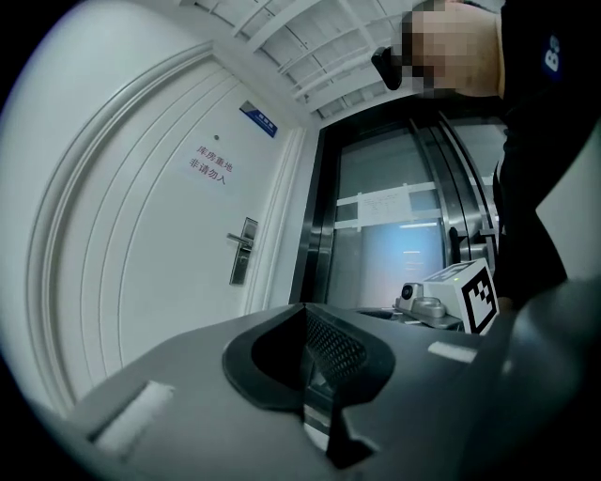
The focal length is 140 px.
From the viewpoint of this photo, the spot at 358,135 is 1.166 metres away.
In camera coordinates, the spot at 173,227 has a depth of 0.427 metres.
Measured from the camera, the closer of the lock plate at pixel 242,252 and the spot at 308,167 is the lock plate at pixel 242,252.
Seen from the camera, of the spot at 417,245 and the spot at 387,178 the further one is the spot at 387,178.
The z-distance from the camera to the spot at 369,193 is 0.901 metres.
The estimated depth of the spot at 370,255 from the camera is 0.778 metres.
